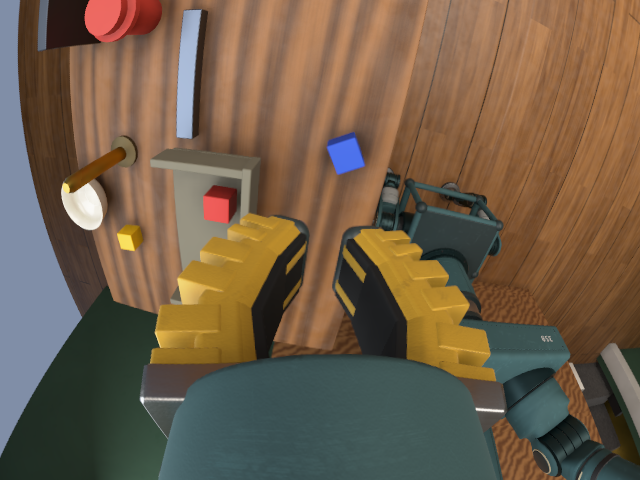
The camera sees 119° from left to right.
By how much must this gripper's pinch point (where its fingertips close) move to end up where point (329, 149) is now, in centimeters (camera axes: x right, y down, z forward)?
(1.2, -13.7, 29.5)

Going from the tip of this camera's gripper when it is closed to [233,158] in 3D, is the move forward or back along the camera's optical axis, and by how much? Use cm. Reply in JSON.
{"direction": "forward", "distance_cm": 27.3}

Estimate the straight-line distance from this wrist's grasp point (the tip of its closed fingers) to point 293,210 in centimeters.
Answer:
40.2

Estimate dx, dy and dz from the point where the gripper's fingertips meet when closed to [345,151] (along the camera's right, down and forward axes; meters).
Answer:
(0.035, -0.134, 0.295)

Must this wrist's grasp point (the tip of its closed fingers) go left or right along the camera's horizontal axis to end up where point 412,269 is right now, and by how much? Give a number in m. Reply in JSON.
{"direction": "right", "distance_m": 0.029}

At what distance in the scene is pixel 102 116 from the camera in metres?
0.426

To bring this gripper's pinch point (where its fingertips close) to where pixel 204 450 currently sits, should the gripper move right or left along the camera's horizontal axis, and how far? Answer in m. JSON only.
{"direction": "left", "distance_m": 0.017}

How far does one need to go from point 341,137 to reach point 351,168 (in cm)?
4.9

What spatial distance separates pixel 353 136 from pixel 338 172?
0.184ft

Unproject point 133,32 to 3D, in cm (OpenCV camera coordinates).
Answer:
(-26.9, -29.9, 31.4)

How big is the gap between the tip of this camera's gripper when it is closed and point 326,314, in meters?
0.548

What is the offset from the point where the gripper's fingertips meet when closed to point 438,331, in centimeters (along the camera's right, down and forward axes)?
(3.0, 1.3, -4.4)

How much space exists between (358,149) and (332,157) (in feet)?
0.125

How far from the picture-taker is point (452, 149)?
3.874ft

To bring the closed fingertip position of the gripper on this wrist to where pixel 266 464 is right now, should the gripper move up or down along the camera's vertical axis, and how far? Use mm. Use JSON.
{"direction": "down", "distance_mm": 16}

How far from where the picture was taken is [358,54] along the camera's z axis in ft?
1.212

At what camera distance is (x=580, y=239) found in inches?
53.31

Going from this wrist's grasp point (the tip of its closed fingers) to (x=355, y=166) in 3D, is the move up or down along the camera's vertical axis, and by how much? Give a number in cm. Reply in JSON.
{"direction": "up", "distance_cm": 11.5}

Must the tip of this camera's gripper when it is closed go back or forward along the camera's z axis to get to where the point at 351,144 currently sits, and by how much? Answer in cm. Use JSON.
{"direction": "forward", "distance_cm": 28.9}

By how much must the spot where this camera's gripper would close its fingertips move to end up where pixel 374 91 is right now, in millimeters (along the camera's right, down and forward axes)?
(77, -222, 279)
